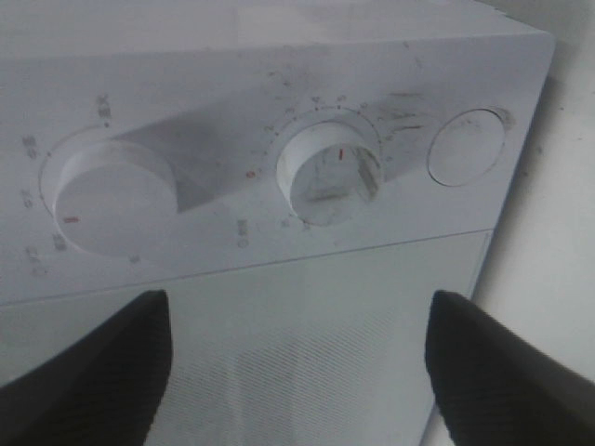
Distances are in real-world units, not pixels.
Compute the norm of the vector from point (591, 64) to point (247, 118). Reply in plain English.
The distance is about 14.1 cm.
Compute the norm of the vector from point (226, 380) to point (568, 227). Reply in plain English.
The distance is about 17.7 cm.
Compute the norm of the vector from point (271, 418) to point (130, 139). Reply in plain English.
The distance is about 18.3 cm.
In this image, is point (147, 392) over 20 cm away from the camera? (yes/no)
no
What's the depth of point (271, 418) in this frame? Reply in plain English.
It's roughly 26.2 cm from the lens.
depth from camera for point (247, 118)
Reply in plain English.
About 16.1 cm.
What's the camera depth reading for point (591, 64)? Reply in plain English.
I'd estimate 18.8 cm.
